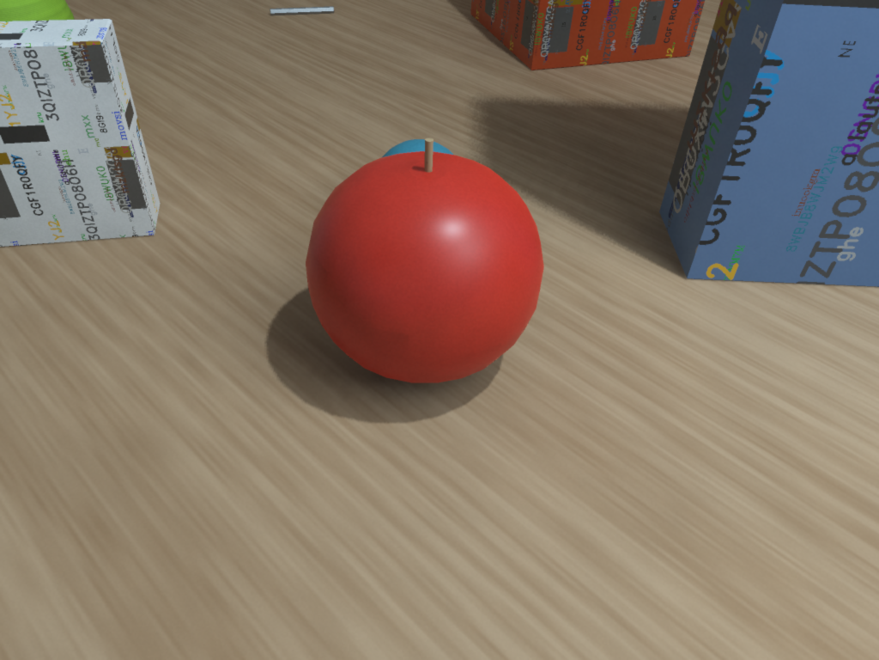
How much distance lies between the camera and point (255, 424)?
0.23 meters

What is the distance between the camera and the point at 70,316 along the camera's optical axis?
0.27 m

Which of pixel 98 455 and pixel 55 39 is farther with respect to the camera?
pixel 55 39

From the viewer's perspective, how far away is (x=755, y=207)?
27.7 cm

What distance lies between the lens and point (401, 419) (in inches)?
9.26

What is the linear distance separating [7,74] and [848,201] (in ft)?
1.07

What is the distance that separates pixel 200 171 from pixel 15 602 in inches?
9.09

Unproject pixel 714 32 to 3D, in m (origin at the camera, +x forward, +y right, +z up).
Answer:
(0.281, 0.112, 0.121)

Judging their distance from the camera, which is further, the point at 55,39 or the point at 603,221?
the point at 603,221

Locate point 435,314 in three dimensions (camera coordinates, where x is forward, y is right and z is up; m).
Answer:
(0.202, -0.001, 0.005)

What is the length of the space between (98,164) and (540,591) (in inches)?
9.34

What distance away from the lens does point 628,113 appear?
429 millimetres

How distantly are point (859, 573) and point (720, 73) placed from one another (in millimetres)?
187

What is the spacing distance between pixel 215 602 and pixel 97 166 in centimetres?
19.0

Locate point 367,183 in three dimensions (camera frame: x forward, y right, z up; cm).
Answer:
(21.3, -2.2, 4.5)

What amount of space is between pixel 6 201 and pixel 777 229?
318mm

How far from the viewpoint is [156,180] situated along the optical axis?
346 mm

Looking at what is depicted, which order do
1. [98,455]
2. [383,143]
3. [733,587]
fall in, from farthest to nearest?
[383,143] → [98,455] → [733,587]

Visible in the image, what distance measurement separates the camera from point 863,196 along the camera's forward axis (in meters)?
0.27

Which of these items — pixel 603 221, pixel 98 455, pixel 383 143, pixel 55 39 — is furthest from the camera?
pixel 383 143

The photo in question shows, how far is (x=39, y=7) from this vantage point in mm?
389

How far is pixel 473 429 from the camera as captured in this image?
233 millimetres

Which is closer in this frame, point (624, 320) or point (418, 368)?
point (418, 368)
